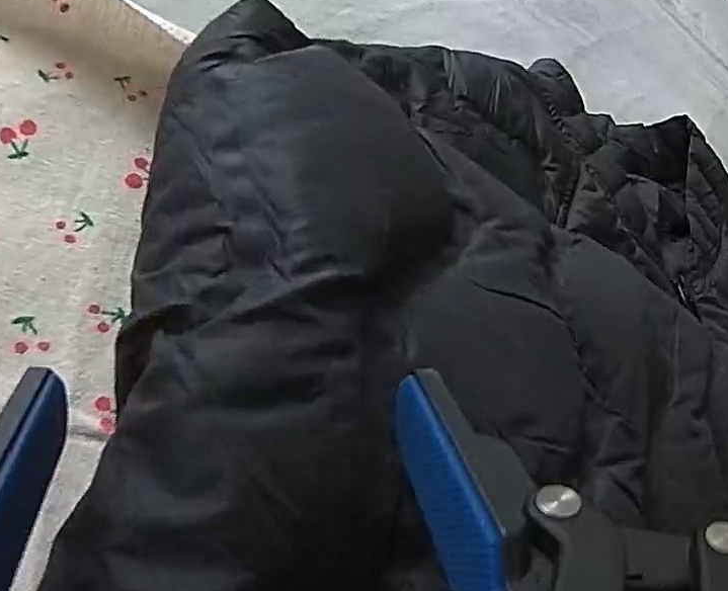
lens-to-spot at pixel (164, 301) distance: 12.9 centimetres
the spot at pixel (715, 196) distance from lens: 34.4 centimetres
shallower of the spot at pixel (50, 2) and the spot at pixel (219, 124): the spot at pixel (219, 124)
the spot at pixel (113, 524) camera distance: 10.8 centimetres
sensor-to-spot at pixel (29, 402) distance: 9.3 centimetres
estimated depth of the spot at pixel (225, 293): 13.0 centimetres
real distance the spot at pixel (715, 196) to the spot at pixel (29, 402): 38.2 centimetres
